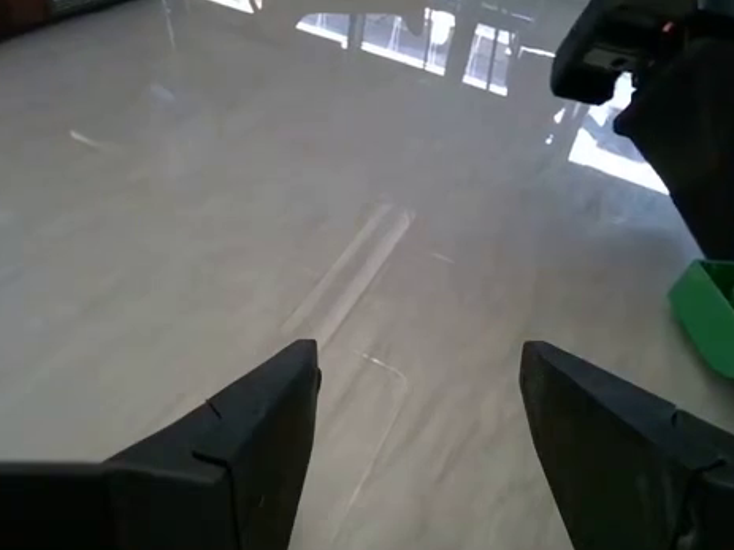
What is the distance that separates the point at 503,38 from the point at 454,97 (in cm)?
12.3

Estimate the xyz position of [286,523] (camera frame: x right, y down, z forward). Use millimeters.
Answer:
(-13, 41, 84)

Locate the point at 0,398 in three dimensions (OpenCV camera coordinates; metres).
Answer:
(-0.099, 0.033, 0.135)

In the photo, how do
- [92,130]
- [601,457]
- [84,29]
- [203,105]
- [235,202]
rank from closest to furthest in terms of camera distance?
[601,457] → [235,202] → [92,130] → [203,105] → [84,29]

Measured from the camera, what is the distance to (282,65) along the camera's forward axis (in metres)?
0.305

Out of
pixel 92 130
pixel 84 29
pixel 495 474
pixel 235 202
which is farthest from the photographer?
pixel 84 29

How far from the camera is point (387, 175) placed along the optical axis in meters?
0.238

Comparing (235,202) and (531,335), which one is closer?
(531,335)

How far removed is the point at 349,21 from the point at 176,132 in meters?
0.196

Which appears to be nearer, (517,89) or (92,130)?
(92,130)

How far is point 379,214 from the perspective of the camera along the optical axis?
0.216 metres

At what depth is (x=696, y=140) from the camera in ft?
0.666

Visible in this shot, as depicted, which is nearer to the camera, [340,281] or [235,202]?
[340,281]

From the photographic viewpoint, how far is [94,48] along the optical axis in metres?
0.290

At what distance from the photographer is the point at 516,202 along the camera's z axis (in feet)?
0.779

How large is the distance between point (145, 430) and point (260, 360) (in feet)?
0.123

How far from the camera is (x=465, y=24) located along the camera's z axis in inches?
15.83

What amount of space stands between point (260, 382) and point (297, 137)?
0.188m

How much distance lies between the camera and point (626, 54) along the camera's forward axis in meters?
0.209

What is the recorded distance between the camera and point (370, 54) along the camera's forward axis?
1.098ft

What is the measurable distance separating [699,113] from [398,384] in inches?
6.23

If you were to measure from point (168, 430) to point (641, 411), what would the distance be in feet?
0.214

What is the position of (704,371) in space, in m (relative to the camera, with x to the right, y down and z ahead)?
(0.118, 0.034, 0.179)
